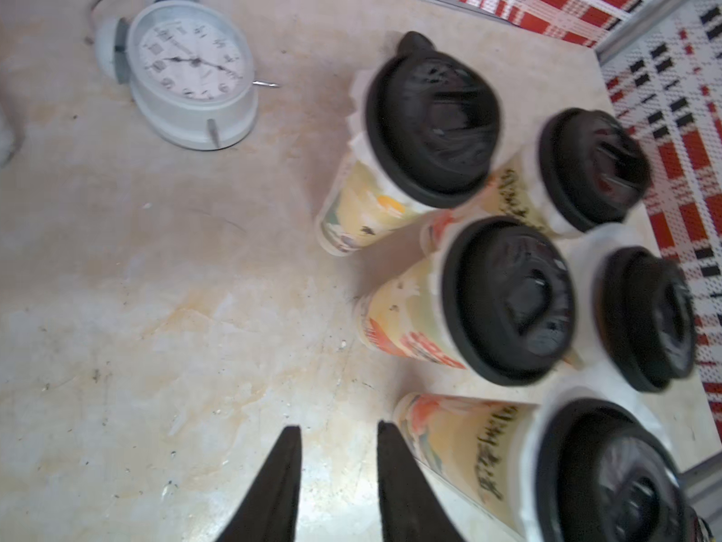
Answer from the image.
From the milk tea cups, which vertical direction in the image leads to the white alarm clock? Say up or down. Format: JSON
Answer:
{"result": "up"}
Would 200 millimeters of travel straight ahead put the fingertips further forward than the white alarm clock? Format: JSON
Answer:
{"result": false}
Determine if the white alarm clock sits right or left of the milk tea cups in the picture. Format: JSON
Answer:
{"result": "left"}
